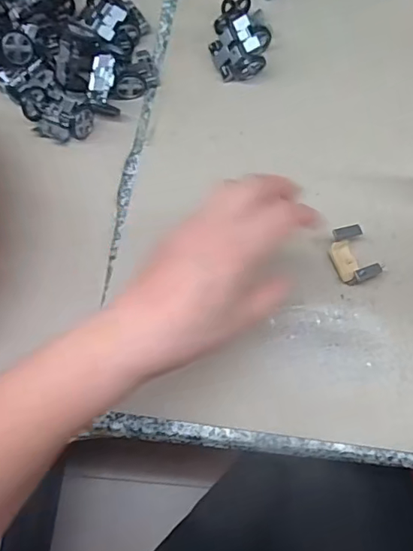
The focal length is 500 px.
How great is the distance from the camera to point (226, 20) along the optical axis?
427 millimetres

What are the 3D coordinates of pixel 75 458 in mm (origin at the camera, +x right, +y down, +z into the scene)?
(-266, 383, 1074)

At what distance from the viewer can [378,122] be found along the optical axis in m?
0.413

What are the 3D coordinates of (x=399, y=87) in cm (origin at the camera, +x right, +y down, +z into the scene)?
(17.0, -16.4, 42.3)

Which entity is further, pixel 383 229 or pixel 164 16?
pixel 164 16

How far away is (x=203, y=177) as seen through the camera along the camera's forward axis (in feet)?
1.355

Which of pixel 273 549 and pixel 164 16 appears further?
pixel 164 16

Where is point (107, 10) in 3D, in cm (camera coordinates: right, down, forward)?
(-7.7, -21.5, 42.8)

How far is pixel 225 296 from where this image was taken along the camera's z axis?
0.871 ft

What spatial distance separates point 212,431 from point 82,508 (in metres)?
0.858

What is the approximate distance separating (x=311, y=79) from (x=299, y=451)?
0.310 metres

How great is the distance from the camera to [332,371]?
1.135 feet

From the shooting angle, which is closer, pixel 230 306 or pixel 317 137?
pixel 230 306

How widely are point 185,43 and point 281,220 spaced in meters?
0.256

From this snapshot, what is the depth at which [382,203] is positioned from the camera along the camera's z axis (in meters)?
0.388

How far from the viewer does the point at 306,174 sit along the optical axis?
40.8 cm

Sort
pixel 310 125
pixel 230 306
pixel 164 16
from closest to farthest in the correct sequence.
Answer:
1. pixel 230 306
2. pixel 310 125
3. pixel 164 16

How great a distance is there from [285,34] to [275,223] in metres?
0.256

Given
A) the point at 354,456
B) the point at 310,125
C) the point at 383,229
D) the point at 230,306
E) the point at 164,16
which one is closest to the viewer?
the point at 230,306

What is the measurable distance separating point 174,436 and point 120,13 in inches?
13.30

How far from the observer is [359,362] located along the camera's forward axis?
1.131 feet

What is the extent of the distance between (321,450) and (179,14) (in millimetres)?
396

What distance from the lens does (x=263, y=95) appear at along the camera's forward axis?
431 millimetres
